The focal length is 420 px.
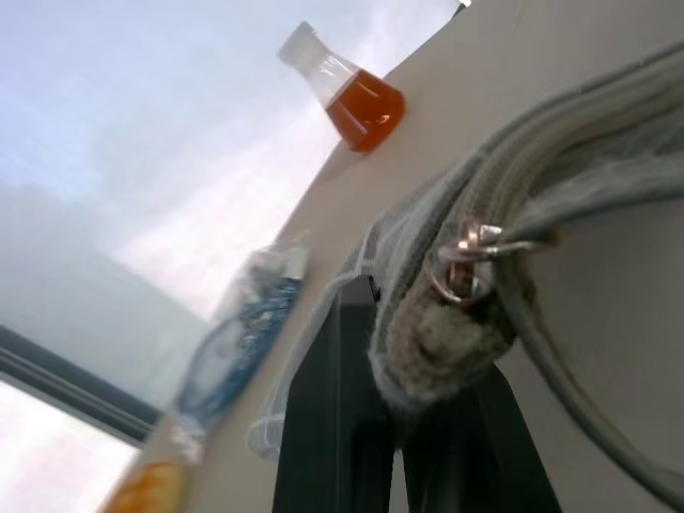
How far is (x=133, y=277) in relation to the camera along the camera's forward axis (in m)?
0.733

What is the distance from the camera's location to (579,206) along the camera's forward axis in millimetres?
73

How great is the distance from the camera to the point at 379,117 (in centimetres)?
53.5

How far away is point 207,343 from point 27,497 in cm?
43.8

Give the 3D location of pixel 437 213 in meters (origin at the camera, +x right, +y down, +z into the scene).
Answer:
(0.016, -0.008, 0.071)

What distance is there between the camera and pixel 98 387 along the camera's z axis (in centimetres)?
69.0

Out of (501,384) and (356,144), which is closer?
(501,384)

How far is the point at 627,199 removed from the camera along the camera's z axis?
0.271 feet

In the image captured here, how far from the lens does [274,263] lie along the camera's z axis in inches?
18.23

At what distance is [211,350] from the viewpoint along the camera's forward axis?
44.6 cm

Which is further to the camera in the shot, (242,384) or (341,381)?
(242,384)

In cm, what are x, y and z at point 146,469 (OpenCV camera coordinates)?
(-16.4, 17.9, 35.4)

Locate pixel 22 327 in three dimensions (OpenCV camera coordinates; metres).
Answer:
(-0.501, 0.108, 0.657)

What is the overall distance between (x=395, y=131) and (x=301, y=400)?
494mm

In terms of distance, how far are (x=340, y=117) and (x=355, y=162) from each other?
67mm

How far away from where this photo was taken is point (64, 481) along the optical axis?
641mm

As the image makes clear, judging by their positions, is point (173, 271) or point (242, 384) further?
point (173, 271)

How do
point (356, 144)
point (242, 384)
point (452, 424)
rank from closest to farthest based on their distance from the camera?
point (452, 424)
point (242, 384)
point (356, 144)

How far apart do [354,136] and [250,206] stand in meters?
0.362

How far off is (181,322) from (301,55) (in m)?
0.500

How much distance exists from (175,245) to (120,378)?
248 mm

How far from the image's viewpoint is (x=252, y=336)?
1.345 feet

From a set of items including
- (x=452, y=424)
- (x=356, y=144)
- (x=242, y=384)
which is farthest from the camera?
(x=356, y=144)
